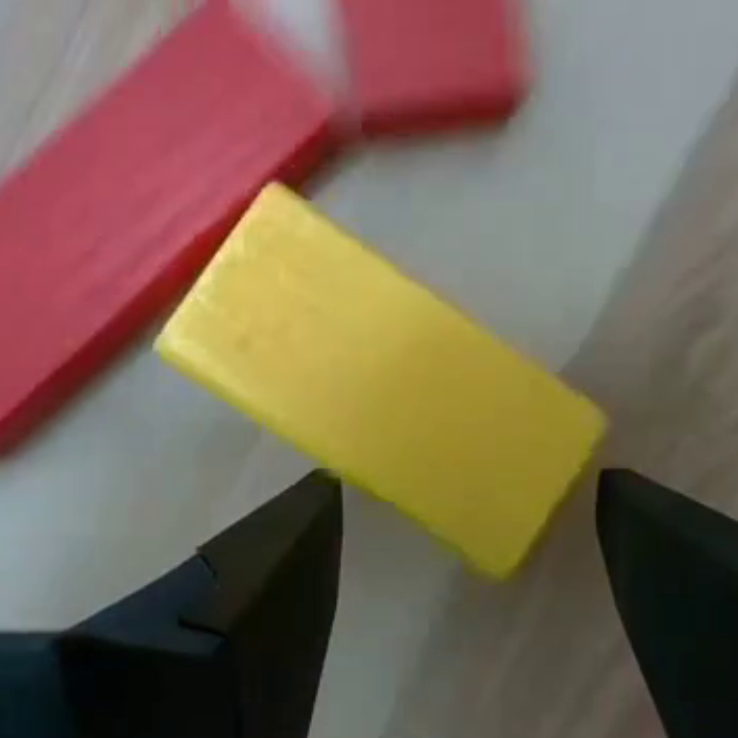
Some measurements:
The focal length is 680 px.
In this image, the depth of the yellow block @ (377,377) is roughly 9.5 cm.
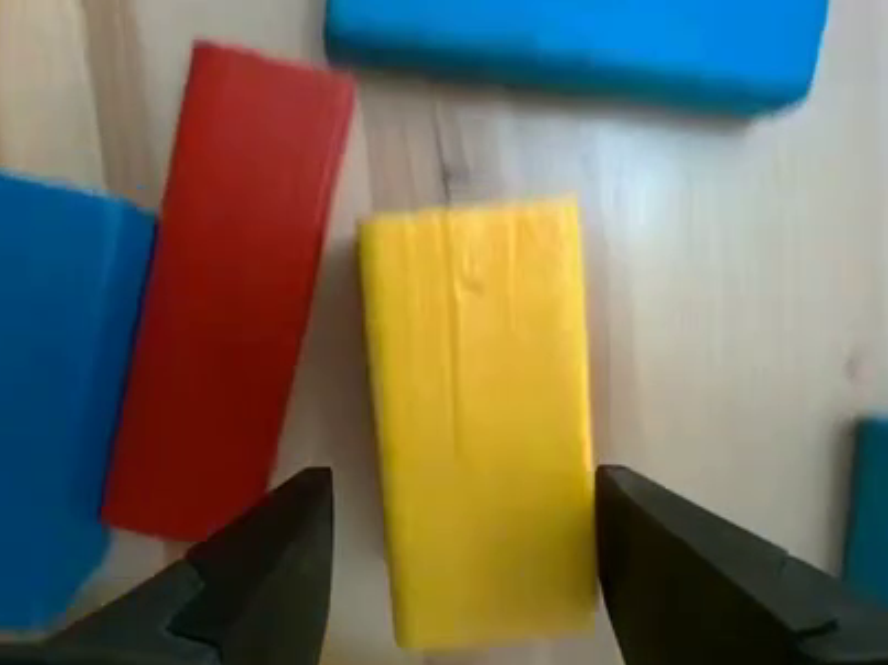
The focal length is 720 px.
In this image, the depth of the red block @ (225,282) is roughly 10.6 cm.
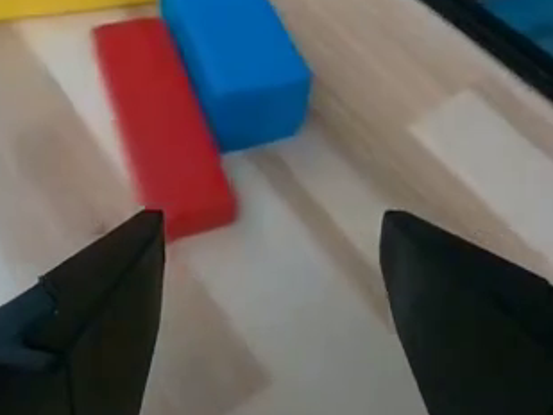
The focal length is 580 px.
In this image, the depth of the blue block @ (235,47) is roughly 17.2 cm.
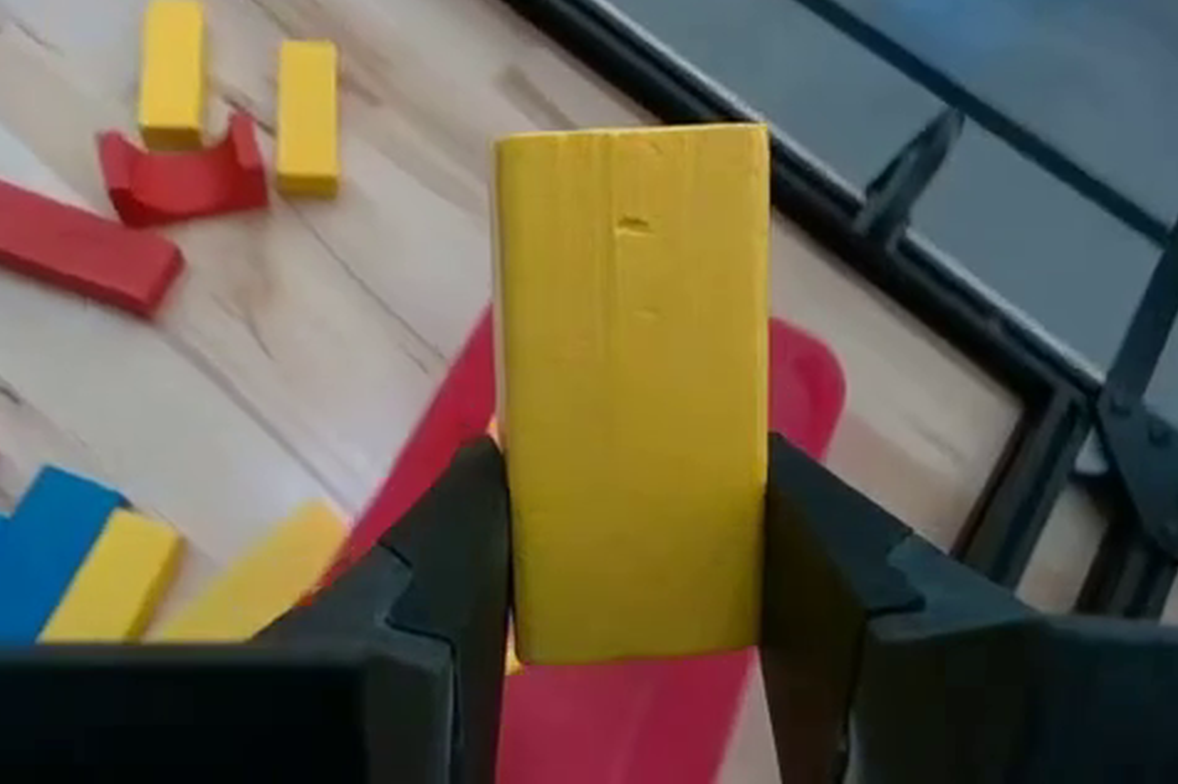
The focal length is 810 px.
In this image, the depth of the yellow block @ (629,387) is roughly 8.8 cm.
